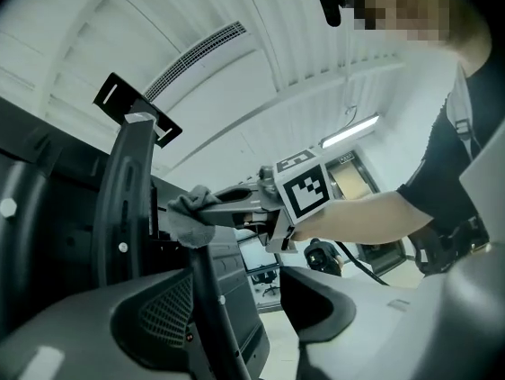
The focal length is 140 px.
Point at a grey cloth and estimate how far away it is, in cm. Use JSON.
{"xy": [193, 234], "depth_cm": 18.8}
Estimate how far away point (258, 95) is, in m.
1.025
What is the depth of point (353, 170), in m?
2.445
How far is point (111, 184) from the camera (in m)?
0.142
